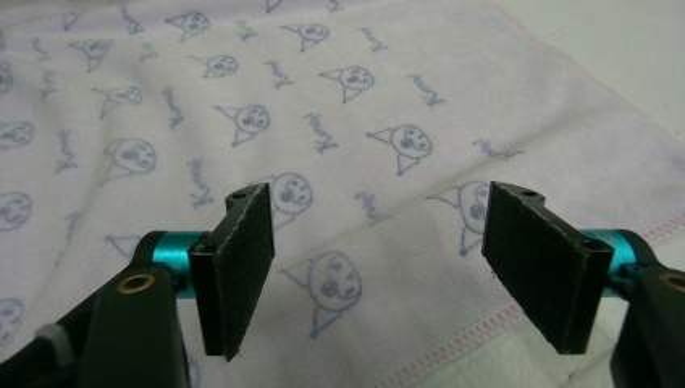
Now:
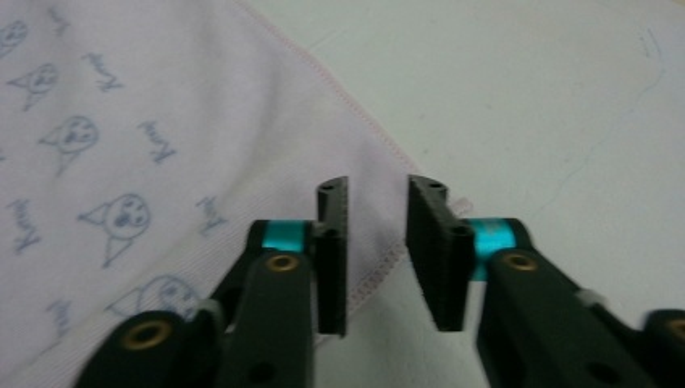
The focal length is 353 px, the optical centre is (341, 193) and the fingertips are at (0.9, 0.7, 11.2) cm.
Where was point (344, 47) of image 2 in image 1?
[578, 42]
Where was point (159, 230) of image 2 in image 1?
[442, 156]
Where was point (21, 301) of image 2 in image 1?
[332, 187]
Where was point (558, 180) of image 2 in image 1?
out of view
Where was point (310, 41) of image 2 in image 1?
[543, 33]
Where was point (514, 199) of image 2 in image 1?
out of view
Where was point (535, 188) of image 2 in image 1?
out of view
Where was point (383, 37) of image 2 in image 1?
[613, 39]
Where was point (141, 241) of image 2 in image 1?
[427, 161]
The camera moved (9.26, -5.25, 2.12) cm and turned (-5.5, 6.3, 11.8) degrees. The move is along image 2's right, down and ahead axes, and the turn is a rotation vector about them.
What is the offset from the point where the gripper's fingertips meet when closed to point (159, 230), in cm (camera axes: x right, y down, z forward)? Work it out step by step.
In image 1: (442, 156)
Lens distortion: small
Corrected for the turn = (442, 156) rotated by (5.5, -6.3, -11.8) degrees = (390, 107)
Shift in x = 390 − 159 = 231 px
Pixels from centre = 390 − 341 = 49 px
Depth = (focal length × move right − pixels from centre × move ahead) / shift = (353 × 9.26 − 49 × 2.12) / 231 = (3268.78 − 103.88) / 231 = 3164.9 / 231 = 13.7 cm
Right of the camera = (x − centre x) × depth / focal length = (159 − 341) × 13.7 / 353 = -7.1 cm
Down from the camera = (y − centre y) × depth / focal length = (230 − 193) × 13.7 / 353 = 1.4 cm
From the fingertips = (right, down, depth) − fingertips = (-7.1, 1.4, 13.7) − (0.9, 0.7, 11.2) = (-8.0, 0.7, 2.5) cm
Between the fingers? no
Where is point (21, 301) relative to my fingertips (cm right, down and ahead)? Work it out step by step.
In image 1: (332, 187)
Lens distortion: small
Corrected for the turn = (332, 187) rotated by (5.5, -6.3, -11.8) degrees = (288, 159)
Shift in x = 288 − 21 = 267 px
Pixels from centre = 288 − 341 = -53 px
Depth = (focal length × move right − pixels from centre × move ahead) / shift = (353 × 9.26 − (-53) × 2.12) / 267 = (3268.78 − (-112.36)) / 267 = 3381.14 / 267 = 12.7 cm
Right of the camera = (x − centre x) × depth / focal length = (21 − 341) × 12.7 / 353 = -11.5 cm
Down from the camera = (y − centre y) × depth / focal length = (301 − 193) × 12.7 / 353 = 3.9 cm
From the fingertips = (right, down, depth) − fingertips = (-11.5, 3.9, 12.7) − (0.9, 0.7, 11.2) = (-12.4, 3.2, 1.5) cm
Between the fingers? no
